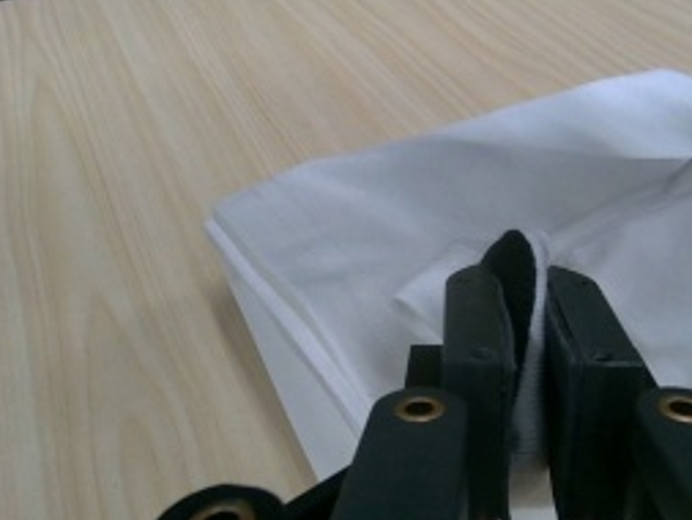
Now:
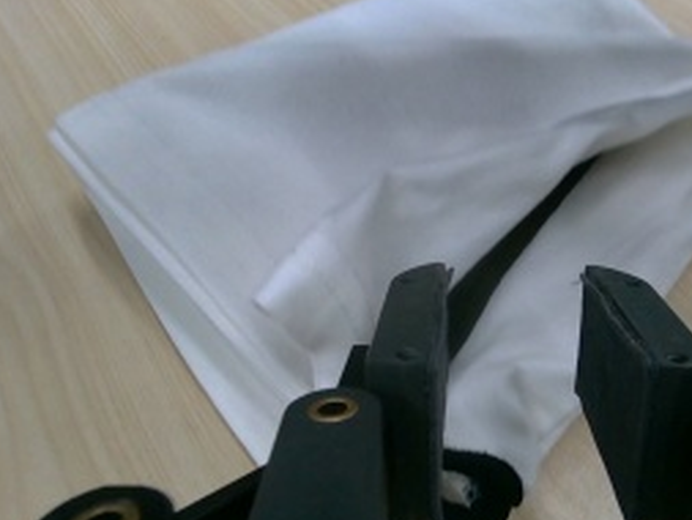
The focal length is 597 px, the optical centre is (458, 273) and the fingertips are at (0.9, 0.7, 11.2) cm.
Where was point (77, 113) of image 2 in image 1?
[234, 197]
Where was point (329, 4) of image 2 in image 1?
[484, 108]
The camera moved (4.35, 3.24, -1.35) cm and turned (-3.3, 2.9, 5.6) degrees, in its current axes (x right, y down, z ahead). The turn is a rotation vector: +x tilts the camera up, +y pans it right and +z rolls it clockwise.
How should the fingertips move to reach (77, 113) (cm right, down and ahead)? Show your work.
Same point in image 1: (234, 197)
Lens distortion: small
With the camera's turn undone = (234, 197) rotated by (3.3, -2.9, -5.6) degrees = (189, 184)
Parallax in x = 189 - 77 = 112 px
Pixels from centre = 189 - 458 = -269 px
Depth = (focal length * move right - pixels from centre * move ahead) / parallax = (597 * 4.35 - (-269) * (-1.35)) / 112 = (2596.95 - 363.15) / 112 = 2233.8 / 112 = 19.9 cm
Right of the camera = (x - centre x) * depth / focal length = (77 - 458) * 19.9 / 597 = -12.7 cm
Down from the camera = (y - centre y) * depth / focal length = (113 - 273) * 19.9 / 597 = -5.3 cm
Offset = (right, down, depth) - fingertips = (-12.7, -5.3, 19.9) - (0.9, 0.7, 11.2) = (-13.6, -6.0, 8.7) cm
If I closed now, would that point be between the fingertips? no
